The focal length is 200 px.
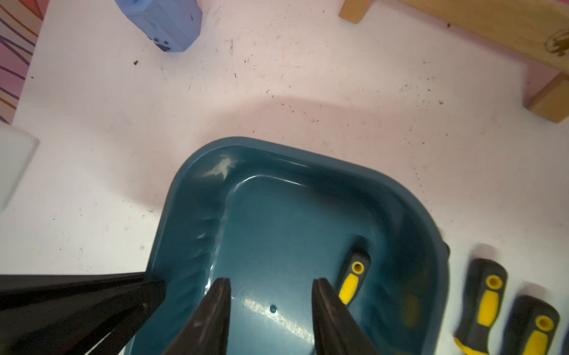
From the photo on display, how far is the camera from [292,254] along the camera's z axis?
0.17 metres

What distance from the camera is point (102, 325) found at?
114mm

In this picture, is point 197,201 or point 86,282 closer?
point 86,282

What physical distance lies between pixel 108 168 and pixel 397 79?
31.2 centimetres

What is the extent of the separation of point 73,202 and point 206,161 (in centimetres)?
21.1

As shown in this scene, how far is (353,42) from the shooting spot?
0.18 m

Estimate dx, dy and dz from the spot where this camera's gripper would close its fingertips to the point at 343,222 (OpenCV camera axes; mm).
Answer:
(55, -15, 73)

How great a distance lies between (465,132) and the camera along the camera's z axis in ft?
0.50

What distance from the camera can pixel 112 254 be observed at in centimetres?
22.0

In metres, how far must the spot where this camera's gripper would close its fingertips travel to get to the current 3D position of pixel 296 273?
0.08

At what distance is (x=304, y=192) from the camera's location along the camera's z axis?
17.7 cm

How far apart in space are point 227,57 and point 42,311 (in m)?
0.21

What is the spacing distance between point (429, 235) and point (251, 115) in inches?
6.46

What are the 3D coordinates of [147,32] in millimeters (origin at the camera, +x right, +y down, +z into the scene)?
(-127, -131, 193)

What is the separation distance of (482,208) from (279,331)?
18.4cm

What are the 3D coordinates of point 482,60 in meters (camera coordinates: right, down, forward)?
(0.159, -0.084, 0.154)

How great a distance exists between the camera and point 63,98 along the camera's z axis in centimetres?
25.8

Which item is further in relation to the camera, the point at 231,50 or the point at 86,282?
the point at 231,50

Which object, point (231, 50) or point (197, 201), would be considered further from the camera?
point (231, 50)

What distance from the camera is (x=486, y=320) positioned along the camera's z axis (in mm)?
131

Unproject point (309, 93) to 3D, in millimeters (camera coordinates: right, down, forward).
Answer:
(29, -73, 184)

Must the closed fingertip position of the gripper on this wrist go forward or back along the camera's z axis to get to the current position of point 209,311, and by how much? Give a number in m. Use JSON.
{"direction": "back", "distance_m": 0.024}

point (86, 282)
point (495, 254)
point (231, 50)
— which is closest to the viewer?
point (86, 282)

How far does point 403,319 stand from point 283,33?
0.783 ft

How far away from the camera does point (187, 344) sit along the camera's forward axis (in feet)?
0.19

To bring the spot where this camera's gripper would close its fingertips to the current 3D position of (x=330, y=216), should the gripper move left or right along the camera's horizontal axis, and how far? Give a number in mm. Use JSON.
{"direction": "right", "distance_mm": 44}

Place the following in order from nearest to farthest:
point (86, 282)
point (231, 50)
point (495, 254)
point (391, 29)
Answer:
1. point (86, 282)
2. point (495, 254)
3. point (391, 29)
4. point (231, 50)
